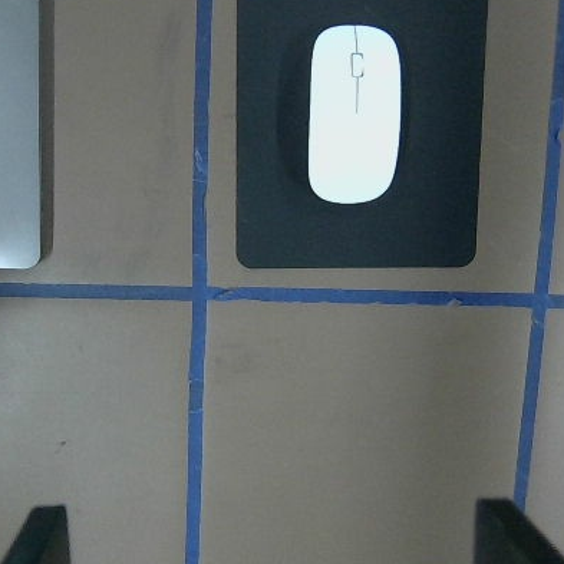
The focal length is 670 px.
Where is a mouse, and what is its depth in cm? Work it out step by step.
Position in the image: (353, 111)
Edge pixels: (355, 25), (355, 203)
Apparent size = 203 - 25 = 178 px
Physical size ≈ 11.1 cm
Depth = focal length · physical size / apparent size = 670 · 11.1 / 178 = 41.8 cm
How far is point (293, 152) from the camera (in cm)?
44.5
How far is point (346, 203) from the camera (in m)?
0.45
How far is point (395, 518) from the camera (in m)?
0.49
